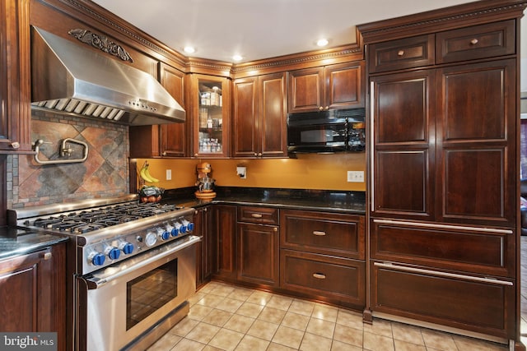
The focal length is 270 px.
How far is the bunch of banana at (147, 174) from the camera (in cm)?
265.0
